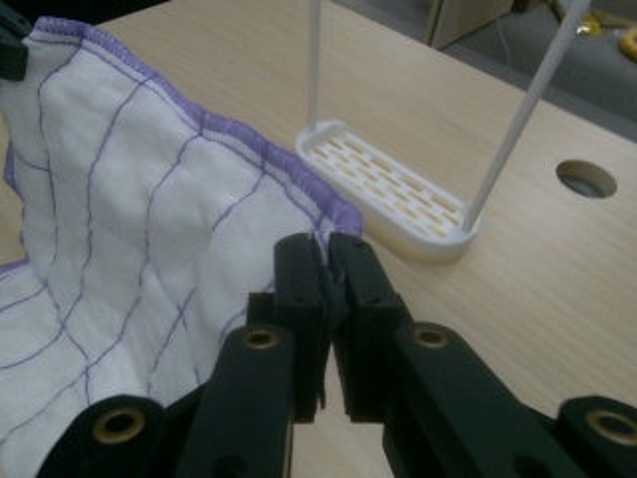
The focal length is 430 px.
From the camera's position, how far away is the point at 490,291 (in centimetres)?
31.8

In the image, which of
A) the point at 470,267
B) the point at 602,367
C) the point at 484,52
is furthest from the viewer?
the point at 484,52

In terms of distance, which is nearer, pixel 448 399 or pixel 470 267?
pixel 448 399

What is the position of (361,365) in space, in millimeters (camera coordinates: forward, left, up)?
(79, -7, -23)

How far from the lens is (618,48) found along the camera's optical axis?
1880 millimetres

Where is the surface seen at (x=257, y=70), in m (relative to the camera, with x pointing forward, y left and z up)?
(0.482, 0.069, 0.190)

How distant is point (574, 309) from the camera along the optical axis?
314mm

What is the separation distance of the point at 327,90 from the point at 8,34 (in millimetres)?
325

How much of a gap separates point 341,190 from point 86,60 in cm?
20.4

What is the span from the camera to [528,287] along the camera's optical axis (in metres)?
0.32

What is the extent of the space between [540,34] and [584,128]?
1.77m

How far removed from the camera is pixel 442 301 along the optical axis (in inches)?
12.20

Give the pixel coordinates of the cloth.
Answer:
[136,230]

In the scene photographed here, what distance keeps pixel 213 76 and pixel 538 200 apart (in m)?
0.34

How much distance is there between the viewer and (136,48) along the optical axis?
0.50 m

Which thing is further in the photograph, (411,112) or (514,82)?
(514,82)

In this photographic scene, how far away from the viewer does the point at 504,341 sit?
0.965 feet

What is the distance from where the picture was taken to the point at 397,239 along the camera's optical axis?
326 millimetres
